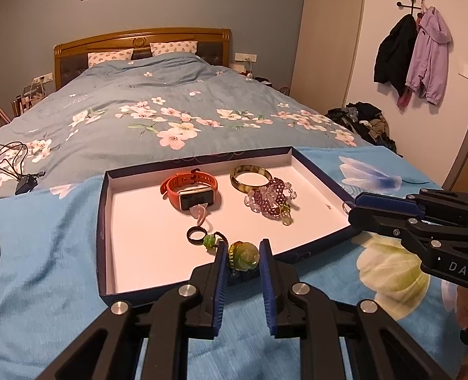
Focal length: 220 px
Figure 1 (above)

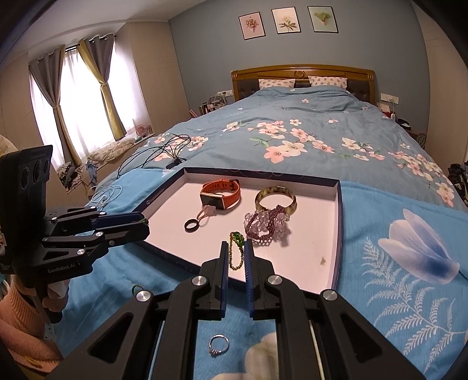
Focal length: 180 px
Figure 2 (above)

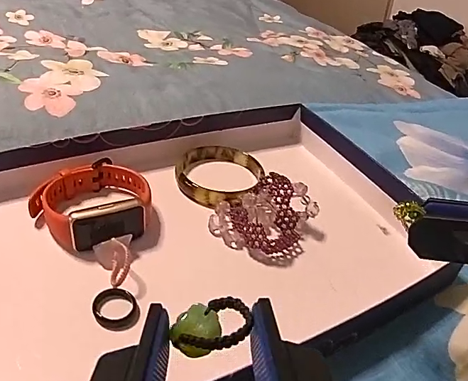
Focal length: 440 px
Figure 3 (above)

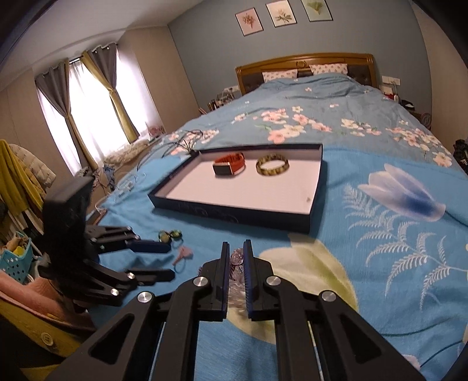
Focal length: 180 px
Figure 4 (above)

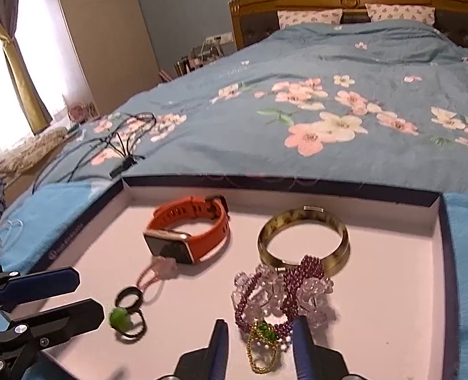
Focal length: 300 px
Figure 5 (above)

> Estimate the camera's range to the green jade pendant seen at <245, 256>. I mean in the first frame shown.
0.119 m.
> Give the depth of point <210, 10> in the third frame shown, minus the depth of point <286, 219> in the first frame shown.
0.763 m.
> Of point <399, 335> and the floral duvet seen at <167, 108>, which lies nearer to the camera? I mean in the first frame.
Point <399, 335>.
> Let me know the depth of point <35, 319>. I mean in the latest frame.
0.119 m.
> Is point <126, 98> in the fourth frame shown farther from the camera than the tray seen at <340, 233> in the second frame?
Yes.
